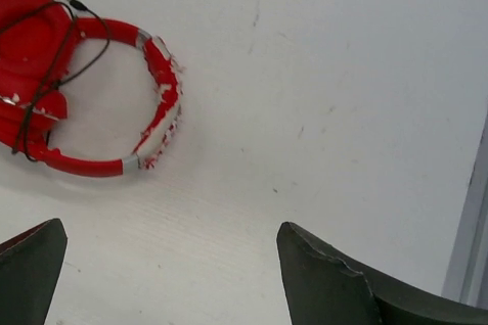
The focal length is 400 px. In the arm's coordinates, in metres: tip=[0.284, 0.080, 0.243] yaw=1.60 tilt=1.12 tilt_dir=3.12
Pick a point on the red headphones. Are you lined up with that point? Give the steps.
Red headphones: at (25, 36)
Spot straight below the gripper: (157, 260)
Error right in the image ≈ -0.121 m
Error up in the image ≈ 0.188 m
Image right, in the arm's axes = (cos(yaw), sin(yaw)) = (cos(1.60), sin(1.60)) = (-0.029, 1.000)
Image up, in the arm's axes = (-sin(yaw), cos(yaw)) = (-1.000, -0.029)
Move = error right * image right + error up * image up = -0.121 * (-0.029, 1.000) + 0.188 * (-1.000, -0.029) = (-0.184, -0.126) m
Goal = tip + move = (0.284, 0.080) + (-0.184, -0.126) = (0.100, -0.046) m
Length of the move = sqrt((-0.184)^2 + (-0.126)^2) = 0.223 m
Lined up (within 0.02 m)? 0.223 >= 0.02, so no
